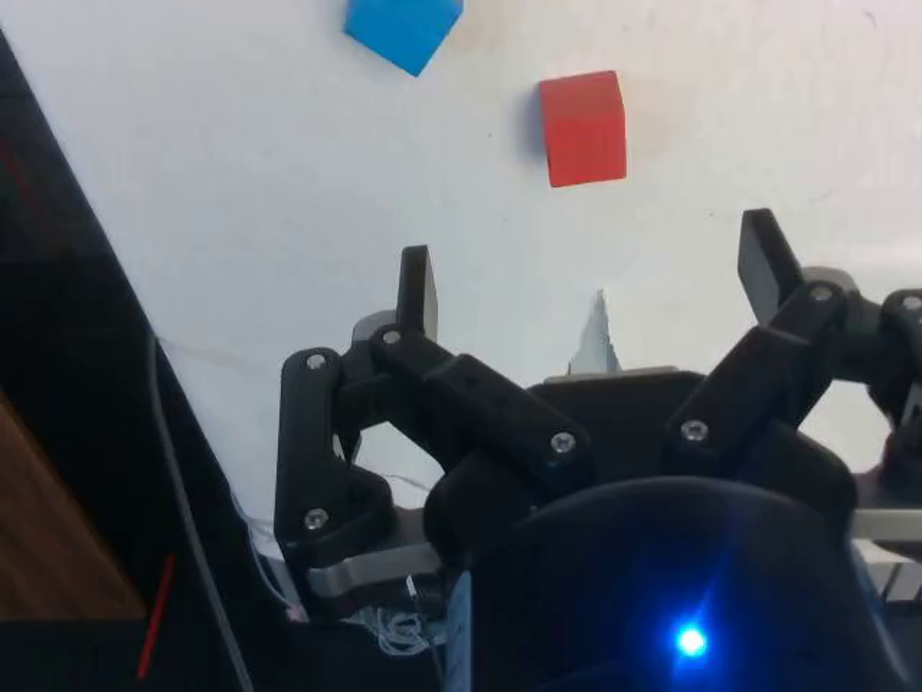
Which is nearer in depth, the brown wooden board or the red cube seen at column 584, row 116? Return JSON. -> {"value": "red cube"}
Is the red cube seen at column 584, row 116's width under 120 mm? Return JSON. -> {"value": true}
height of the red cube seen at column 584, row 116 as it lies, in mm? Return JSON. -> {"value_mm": 53}
